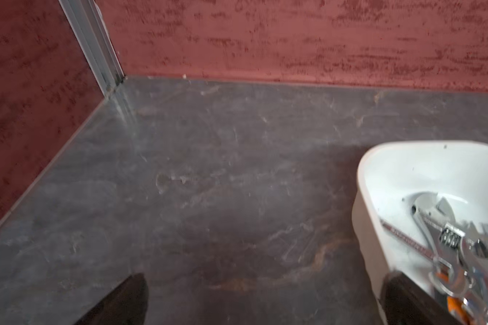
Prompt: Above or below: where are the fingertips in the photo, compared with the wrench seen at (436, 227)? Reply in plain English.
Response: In the photo, the fingertips are below the wrench seen at (436, 227).

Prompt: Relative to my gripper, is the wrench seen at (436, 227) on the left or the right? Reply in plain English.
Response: Measured against the claw, the wrench seen at (436, 227) lies right.

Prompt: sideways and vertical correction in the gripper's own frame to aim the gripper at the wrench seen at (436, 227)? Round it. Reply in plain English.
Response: The sideways and vertical offset from the gripper's axis to the wrench seen at (436, 227) is 17 centimeters to the right and 9 centimeters down.

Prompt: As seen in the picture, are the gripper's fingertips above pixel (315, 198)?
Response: No.

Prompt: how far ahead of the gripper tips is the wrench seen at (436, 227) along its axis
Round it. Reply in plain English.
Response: Depth-wise, along the approach, the wrench seen at (436, 227) lies in front of the fingers by 12 centimeters.

